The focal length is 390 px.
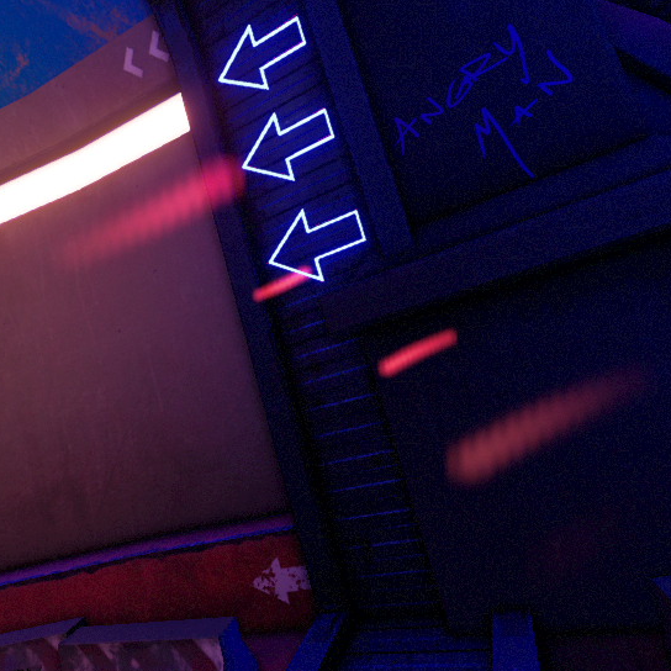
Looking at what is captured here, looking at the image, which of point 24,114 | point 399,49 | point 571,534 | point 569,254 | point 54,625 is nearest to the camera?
point 569,254

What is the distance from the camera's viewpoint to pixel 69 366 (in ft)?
23.9

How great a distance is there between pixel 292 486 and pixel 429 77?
5393 mm

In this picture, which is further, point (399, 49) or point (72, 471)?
point (72, 471)

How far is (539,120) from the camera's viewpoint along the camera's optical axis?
167 inches

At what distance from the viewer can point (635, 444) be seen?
3.73 metres

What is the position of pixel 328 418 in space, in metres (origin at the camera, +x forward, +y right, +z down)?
(5.21, -0.09, 1.07)

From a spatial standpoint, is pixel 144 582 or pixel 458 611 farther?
pixel 144 582

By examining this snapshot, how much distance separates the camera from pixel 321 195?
5.13m

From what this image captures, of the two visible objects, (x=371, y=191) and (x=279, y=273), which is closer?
(x=371, y=191)

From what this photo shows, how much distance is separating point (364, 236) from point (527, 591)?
13.9 feet

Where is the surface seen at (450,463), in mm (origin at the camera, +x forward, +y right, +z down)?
(4334, 1248, 1365)

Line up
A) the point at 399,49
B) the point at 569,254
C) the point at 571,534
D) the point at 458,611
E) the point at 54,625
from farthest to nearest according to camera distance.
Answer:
the point at 54,625, the point at 399,49, the point at 458,611, the point at 571,534, the point at 569,254

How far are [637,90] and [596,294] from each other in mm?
4588

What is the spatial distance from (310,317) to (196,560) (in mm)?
3926

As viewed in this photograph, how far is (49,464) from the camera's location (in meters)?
7.35

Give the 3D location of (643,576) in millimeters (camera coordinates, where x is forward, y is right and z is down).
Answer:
(3765, 2859, 2226)

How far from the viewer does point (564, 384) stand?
154 inches

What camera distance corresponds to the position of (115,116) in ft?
22.0

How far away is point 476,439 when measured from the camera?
4.23 metres

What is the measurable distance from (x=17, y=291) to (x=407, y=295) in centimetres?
762

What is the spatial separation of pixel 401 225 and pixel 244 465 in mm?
4349

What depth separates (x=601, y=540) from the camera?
3870 mm
